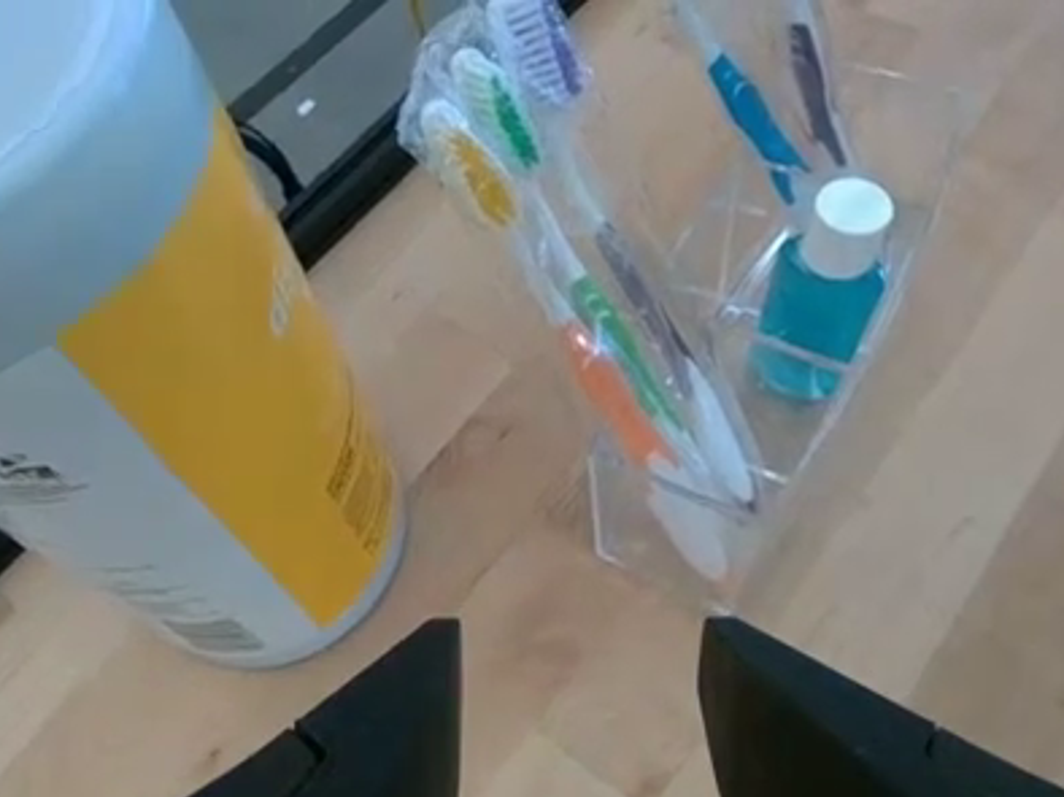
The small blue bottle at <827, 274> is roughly 1.4 in across.
